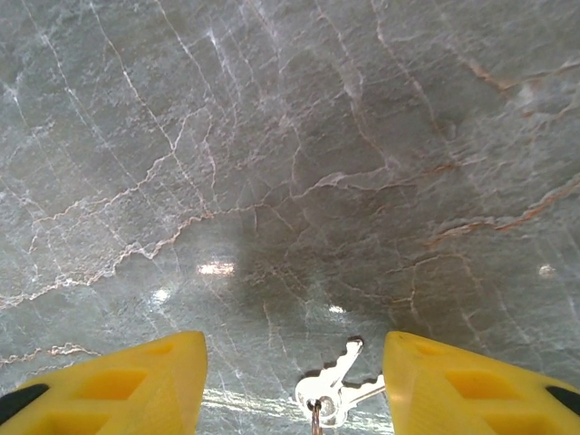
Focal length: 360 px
Q1. From the camera's point of view, is pixel (208, 420) or pixel (372, 343) farther away?
A1. pixel (208, 420)

Q2. Is pixel (55, 91) farther from the camera than pixel (372, 72), or is it the other way around?
A2. pixel (55, 91)

Q3. How far back from the lens is pixel (377, 198) (m)?
A3. 0.086

Q4. How far into the scene is pixel (322, 327), counting from the camera (m)?
A4. 0.100

Q5. distance camera pixel (178, 299)
Measure in m.
A5. 0.110

